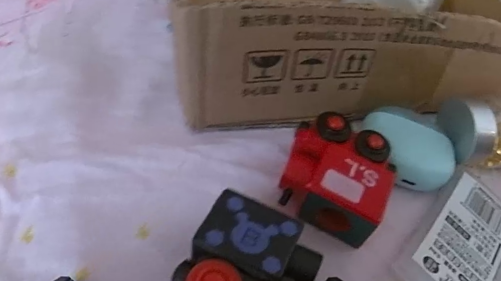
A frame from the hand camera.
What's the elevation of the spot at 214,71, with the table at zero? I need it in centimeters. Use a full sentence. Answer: Measured up from the table, the spot at 214,71 is at 4.1 centimeters.
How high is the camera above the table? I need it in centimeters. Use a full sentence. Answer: The lens's height over the table is 14.5 centimeters.
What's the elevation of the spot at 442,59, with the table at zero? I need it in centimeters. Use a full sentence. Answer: Relative to the table, the height of the spot at 442,59 is 5.1 centimeters.
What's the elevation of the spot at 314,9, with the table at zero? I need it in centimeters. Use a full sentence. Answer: Measured up from the table, the spot at 314,9 is at 7.4 centimeters.
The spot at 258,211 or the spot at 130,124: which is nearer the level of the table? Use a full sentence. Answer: Of the spot at 258,211 and the spot at 130,124, the spot at 130,124 is lower.
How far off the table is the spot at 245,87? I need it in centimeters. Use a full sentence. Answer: Measured up from the table, the spot at 245,87 is at 3.0 centimeters.
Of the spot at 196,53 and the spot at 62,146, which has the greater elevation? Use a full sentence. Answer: Of the spot at 196,53 and the spot at 62,146, the spot at 196,53 is higher.
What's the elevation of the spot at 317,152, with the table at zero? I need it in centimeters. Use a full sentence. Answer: Relative to the table, the height of the spot at 317,152 is 2.3 centimeters.
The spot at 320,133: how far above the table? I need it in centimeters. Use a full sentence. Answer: Relative to the table, the height of the spot at 320,133 is 2.6 centimeters.
